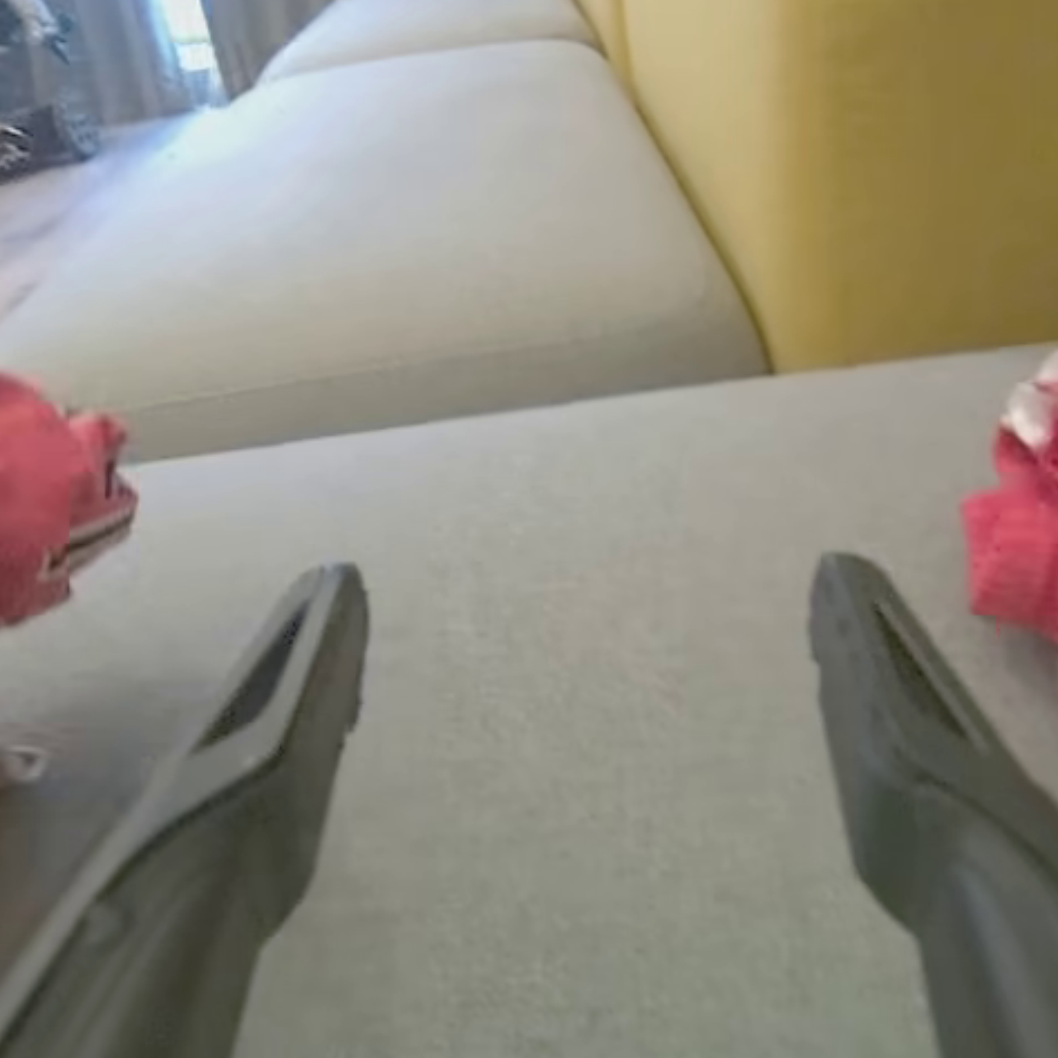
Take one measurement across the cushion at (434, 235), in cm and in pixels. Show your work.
Physical size ≈ 49.3 cm
Opposite edges: (36, 292), (681, 201)
Size in the image = √((681 − 36)² + (292 − 201)²) = 651 px
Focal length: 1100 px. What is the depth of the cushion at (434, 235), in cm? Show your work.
Distance from the camera = focal length × physical size / size in the image = 1100 × 49.3 / 651 = 83.3 cm
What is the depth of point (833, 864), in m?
0.255
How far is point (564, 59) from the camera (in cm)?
143.8
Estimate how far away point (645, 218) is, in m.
0.809
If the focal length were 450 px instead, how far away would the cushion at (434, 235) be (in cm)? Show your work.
Distance from the camera = focal length × physical size / size in the image = 450 × 49.3 / 651 = 34.1 cm
